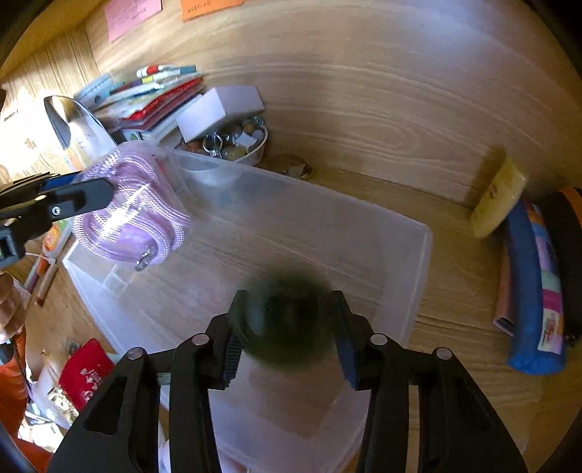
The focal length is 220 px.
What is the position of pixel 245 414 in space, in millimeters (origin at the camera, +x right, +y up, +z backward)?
(-32, -129, -129)

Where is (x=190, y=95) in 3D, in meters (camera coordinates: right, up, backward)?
(-0.116, 0.175, -0.207)

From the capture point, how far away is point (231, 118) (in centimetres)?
19.7

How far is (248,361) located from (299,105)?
0.256 metres

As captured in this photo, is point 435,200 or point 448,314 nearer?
point 448,314

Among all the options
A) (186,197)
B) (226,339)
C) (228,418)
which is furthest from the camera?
(186,197)

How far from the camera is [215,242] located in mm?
219

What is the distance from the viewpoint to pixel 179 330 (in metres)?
0.169

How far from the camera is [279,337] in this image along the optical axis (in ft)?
0.328

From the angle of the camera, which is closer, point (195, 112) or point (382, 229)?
point (382, 229)

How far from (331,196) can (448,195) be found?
192 mm

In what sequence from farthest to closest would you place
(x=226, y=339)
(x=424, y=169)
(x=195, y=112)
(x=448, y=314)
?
(x=424, y=169) → (x=195, y=112) → (x=448, y=314) → (x=226, y=339)

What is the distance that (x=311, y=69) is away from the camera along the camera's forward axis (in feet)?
0.578

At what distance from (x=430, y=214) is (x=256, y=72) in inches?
9.98

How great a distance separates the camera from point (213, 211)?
9.48 inches

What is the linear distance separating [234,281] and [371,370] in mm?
151

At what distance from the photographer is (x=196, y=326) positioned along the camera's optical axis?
171 mm

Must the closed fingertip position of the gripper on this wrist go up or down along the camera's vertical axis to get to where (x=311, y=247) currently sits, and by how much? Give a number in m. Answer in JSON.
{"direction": "up", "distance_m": 0.032}

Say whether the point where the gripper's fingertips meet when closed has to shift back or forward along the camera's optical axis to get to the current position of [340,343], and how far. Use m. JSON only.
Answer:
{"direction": "back", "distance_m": 0.045}

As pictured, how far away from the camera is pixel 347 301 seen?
0.174 m

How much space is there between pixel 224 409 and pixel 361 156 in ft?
0.940

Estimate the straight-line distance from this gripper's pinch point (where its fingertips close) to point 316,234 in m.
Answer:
0.072

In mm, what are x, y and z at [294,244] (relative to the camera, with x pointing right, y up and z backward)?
(6, -2, -206)

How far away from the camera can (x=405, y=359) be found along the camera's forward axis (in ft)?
0.205

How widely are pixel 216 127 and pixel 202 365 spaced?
21.6 centimetres

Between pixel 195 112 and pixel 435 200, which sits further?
pixel 435 200

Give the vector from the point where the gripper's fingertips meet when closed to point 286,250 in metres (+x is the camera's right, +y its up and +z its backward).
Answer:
(-0.003, 0.029, -0.077)
